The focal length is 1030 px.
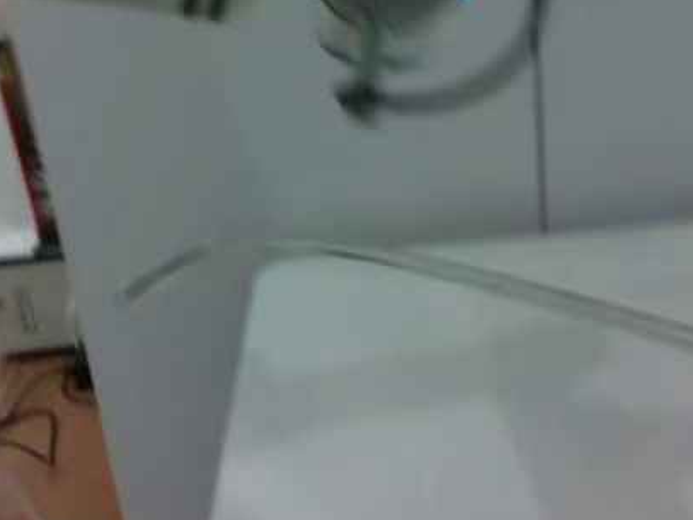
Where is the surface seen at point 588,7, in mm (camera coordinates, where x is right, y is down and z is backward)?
(163, -171, -701)

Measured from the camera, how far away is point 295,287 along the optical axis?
70.4 centimetres

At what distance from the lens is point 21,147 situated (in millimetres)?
1453

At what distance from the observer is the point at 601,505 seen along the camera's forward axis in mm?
485

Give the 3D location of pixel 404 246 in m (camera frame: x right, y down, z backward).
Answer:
(0.043, -0.010, -0.766)

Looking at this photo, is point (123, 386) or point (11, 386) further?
point (11, 386)

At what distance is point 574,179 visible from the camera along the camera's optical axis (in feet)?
2.481

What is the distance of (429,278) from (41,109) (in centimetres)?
29.9

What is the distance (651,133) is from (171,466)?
461 mm

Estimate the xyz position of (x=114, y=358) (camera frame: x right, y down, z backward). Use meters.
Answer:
(-0.183, 0.078, -0.813)

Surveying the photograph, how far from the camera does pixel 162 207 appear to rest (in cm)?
75.6

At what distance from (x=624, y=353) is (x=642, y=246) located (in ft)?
0.514

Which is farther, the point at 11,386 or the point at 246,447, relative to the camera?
the point at 11,386

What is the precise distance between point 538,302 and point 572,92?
159 millimetres

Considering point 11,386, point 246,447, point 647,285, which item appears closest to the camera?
point 246,447

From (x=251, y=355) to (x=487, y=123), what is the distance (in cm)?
24.8

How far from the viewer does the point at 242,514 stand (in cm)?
49.2

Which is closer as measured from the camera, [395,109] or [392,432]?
[392,432]

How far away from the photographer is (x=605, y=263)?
722 millimetres

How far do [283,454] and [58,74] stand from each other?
0.336 metres

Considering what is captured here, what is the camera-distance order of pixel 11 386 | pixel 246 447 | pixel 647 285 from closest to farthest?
1. pixel 246 447
2. pixel 647 285
3. pixel 11 386

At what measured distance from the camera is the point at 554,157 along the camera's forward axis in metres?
0.748

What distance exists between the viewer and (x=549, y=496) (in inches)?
19.40
